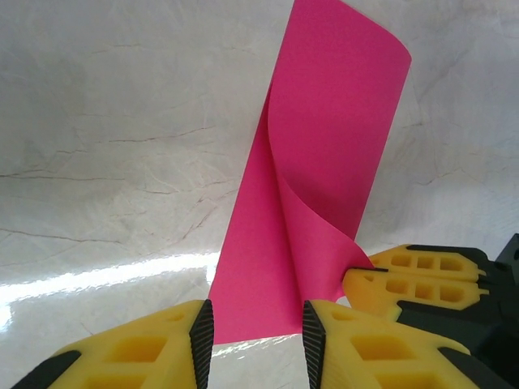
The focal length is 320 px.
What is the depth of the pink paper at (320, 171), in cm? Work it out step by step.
Real span ≈ 19.3 cm
Endpoints: (273, 336), (365, 18)
Span in the image = √((365 - 273)² + (336 - 18)²) = 331 px
Distance from the camera = focal length × real span / span in the image = 320 × 19.3 / 331 = 18.7 cm
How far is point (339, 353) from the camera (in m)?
0.061
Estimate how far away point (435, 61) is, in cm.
21.7
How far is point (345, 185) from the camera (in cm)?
19.7
